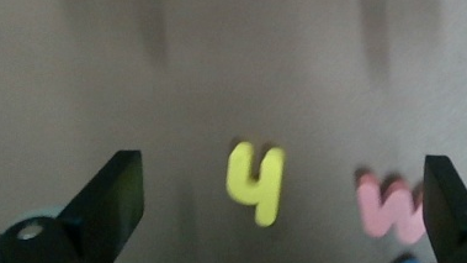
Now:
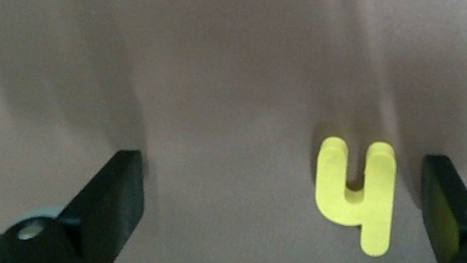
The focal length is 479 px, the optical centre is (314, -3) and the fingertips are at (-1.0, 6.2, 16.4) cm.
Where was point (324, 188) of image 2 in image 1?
[232, 178]
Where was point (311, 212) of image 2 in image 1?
[221, 194]
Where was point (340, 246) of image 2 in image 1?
[239, 219]
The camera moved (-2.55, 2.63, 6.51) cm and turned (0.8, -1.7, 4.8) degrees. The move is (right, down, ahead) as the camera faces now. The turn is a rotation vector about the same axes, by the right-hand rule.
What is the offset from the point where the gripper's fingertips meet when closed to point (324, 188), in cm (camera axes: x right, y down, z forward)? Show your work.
Same point in image 1: (232, 178)
Lens distortion: small
Without the rotation = (232, 178) rotated by (-0.8, 1.7, -4.8) degrees = (262, 191)
Shift in x = 262 - 324 = -62 px
Pixels from centre = 262 - 314 = -52 px
Depth = (focal length * move right - pixels from centre * move ahead) / shift = (479 * (-2.55) - (-52) * 6.51) / (-62) = (-1221.45 - (-338.52)) / (-62) = -882.93 / (-62) = 14.2 cm
Right of the camera = (x - centre x) * depth / focal length = (324 - 314) * 14.2 / 479 = 0.3 cm
Down from the camera = (y - centre y) * depth / focal length = (188 - (-3)) * 14.2 / 479 = 5.7 cm
From the fingertips = (right, down, depth) - fingertips = (0.3, 5.7, 14.2) - (-1.0, 6.2, 16.4) = (1.3, -0.5, -2.2) cm
Between the fingers? yes
